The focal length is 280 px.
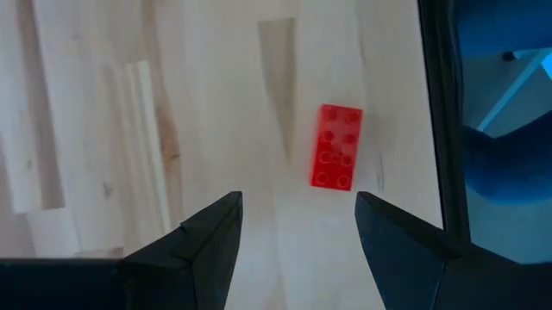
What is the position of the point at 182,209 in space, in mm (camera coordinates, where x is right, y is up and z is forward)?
(-81, -44, 237)

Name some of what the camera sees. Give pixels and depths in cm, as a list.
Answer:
- block [336,147]: 21.3 cm

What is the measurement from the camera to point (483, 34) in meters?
0.233

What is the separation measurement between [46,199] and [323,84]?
0.850 ft

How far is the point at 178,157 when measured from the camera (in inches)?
9.38

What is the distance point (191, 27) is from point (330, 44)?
11.9 centimetres

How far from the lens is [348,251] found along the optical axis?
246 millimetres

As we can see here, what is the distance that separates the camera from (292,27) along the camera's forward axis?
0.236 metres

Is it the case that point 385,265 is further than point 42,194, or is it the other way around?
point 42,194

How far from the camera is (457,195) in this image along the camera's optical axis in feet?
0.764

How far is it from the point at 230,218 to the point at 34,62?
26.2cm

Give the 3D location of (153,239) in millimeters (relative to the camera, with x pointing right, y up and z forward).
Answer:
(-107, -71, 240)

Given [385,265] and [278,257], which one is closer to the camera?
[385,265]

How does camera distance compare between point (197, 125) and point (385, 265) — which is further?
point (197, 125)

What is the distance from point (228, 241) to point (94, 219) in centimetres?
21.3

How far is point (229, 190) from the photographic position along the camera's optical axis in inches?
9.53

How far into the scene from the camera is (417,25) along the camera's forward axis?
238 millimetres

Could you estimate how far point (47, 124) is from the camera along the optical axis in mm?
236
